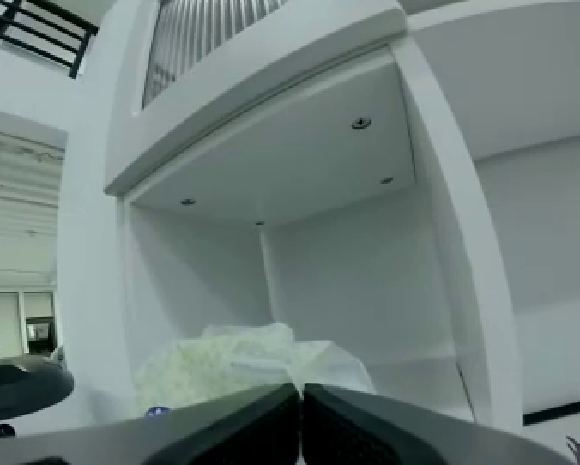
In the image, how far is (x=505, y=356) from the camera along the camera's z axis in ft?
0.28

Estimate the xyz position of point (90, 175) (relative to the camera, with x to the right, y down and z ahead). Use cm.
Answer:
(-75.2, -22.8, 85.7)

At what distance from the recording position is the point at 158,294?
23.9cm

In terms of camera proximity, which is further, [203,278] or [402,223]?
[402,223]

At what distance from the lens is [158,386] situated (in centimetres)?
12.7

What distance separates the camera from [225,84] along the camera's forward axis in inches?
6.65

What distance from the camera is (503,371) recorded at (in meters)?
0.08

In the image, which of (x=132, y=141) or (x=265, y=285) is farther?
(x=265, y=285)

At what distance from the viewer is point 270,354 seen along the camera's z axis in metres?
0.11

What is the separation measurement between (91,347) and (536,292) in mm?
1074

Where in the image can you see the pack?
(215, 356)

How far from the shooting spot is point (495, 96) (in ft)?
0.58

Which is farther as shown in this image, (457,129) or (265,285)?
(265,285)

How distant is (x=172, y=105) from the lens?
19.9 centimetres

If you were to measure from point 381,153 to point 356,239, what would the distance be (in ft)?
0.50

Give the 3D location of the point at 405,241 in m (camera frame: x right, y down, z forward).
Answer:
(0.153, 0.009, 0.323)

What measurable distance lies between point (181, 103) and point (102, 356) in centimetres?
80.3

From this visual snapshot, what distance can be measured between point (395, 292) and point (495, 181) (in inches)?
8.01
